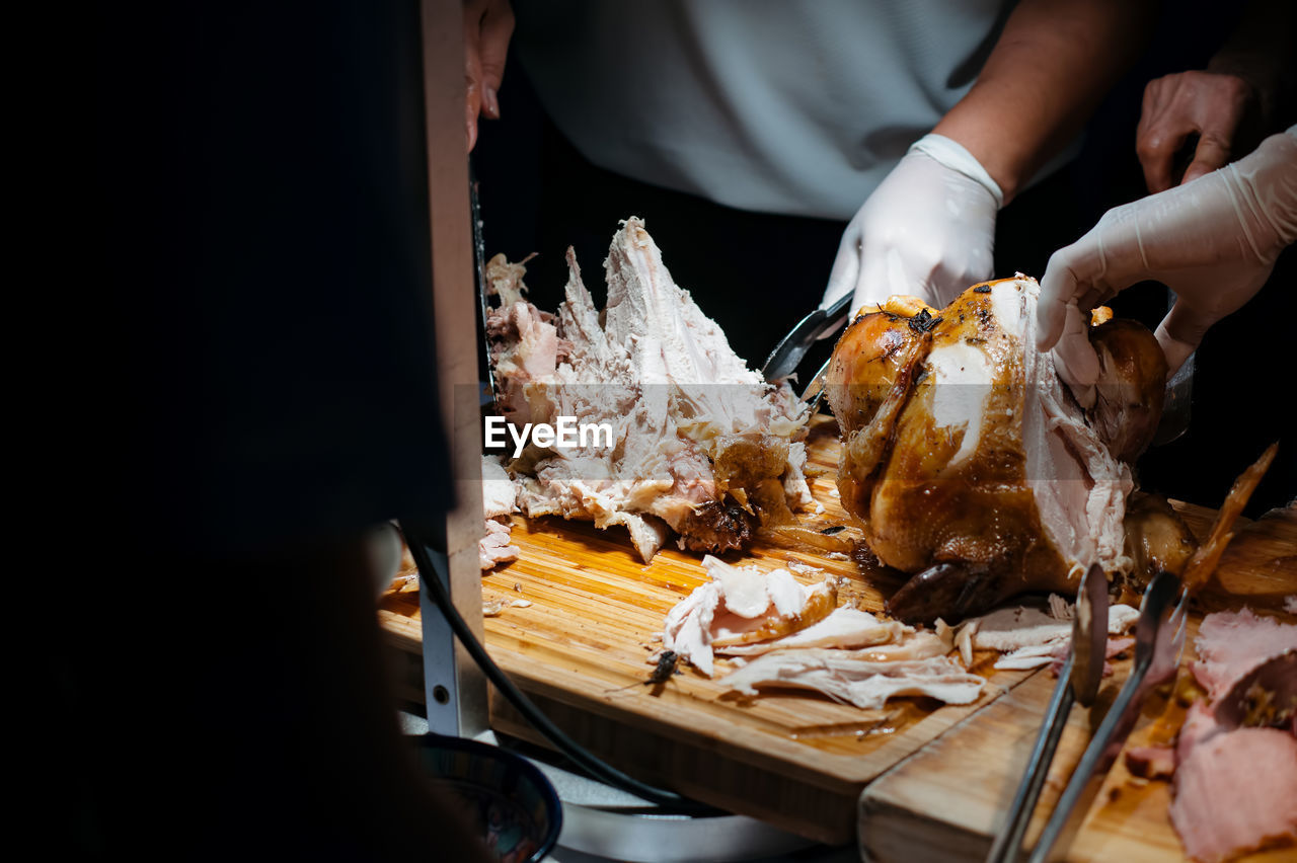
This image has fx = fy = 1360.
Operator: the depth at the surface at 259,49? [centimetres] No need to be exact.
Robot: 52 cm
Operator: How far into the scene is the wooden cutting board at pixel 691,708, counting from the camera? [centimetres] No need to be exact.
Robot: 94 cm
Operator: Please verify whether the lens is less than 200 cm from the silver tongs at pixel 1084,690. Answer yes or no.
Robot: yes
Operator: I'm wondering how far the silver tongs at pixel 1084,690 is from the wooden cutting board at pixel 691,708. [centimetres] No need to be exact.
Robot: 26 cm
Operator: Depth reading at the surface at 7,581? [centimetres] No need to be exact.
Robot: 52 cm
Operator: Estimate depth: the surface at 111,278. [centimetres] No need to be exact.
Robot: 51 cm
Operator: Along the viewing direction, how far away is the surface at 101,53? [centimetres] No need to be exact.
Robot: 51 cm
